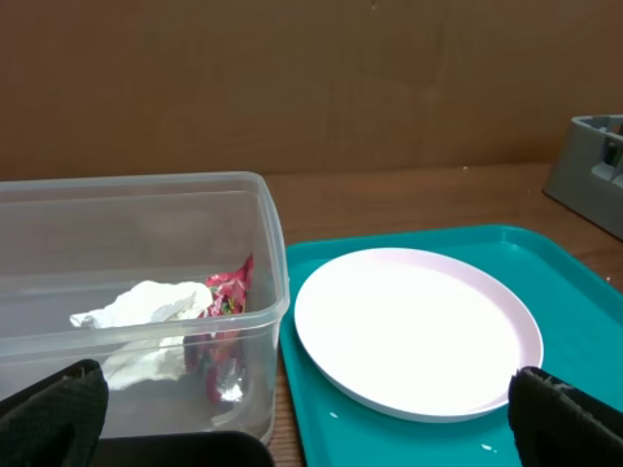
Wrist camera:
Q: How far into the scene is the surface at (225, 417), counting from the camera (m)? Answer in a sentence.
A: The distance between the lens and the surface at (225, 417) is 0.237 m.
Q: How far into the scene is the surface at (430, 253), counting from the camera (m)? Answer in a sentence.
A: The distance between the lens and the surface at (430, 253) is 0.403 m.
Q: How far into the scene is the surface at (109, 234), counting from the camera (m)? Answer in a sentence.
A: The distance between the lens and the surface at (109, 234) is 0.357 m.
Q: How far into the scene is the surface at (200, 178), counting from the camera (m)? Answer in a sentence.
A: The distance between the lens and the surface at (200, 178) is 0.345 m.
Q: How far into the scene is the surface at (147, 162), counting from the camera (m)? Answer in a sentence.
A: The distance between the lens and the surface at (147, 162) is 0.584 m.
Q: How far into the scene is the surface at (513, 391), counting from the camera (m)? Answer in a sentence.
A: The distance between the lens and the surface at (513, 391) is 0.095 m.
